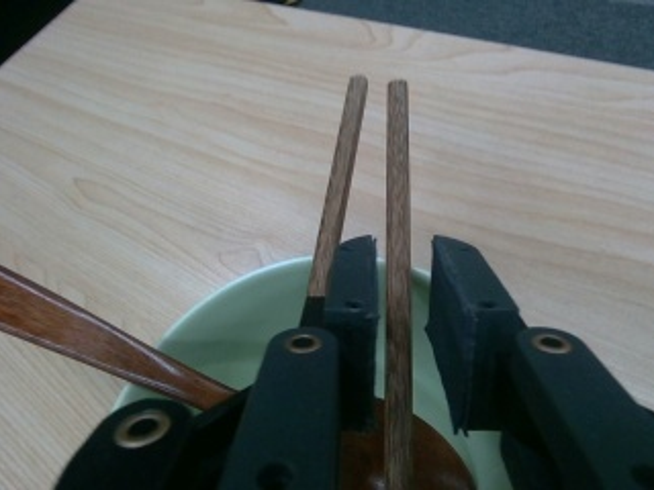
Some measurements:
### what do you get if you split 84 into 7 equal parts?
12 in each part

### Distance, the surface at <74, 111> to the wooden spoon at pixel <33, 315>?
~0.247 metres.

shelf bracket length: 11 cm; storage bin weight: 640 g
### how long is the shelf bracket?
the shelf bracket is 11 cm long.

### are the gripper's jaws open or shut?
the gripper's jaws are open.

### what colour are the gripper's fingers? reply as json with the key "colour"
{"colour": "black"}

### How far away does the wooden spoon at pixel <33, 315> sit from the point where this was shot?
~0.125 metres.

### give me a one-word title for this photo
utensils

